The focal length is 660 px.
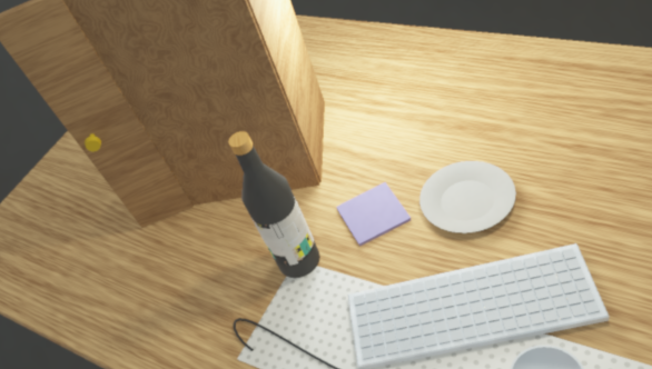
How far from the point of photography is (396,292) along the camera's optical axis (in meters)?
1.036

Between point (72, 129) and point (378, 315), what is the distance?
1.953 feet

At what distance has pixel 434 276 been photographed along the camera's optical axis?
3.420 feet

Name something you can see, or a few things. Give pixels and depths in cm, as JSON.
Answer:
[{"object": "tile", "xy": [373, 213], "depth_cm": 116.8}, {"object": "bottle", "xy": [275, 211], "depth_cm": 99.9}]

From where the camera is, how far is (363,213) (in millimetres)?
1173

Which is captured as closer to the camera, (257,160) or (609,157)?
(257,160)

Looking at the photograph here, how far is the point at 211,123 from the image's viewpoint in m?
1.145

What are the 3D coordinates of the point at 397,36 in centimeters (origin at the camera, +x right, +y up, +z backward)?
(15.9, 33.0, -149.8)

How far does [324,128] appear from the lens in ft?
4.463

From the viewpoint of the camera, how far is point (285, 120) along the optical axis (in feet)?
3.725

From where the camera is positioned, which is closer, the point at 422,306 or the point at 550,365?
the point at 550,365

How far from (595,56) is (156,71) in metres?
0.820

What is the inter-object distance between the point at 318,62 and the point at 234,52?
1.640 feet

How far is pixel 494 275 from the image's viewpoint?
1.015 meters

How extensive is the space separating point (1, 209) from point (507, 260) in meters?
1.103

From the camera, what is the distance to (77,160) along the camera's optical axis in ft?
4.951

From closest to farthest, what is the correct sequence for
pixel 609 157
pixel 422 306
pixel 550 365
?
pixel 550 365 → pixel 422 306 → pixel 609 157

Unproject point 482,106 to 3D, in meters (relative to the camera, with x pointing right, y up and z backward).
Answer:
(0.297, 0.149, -1.285)
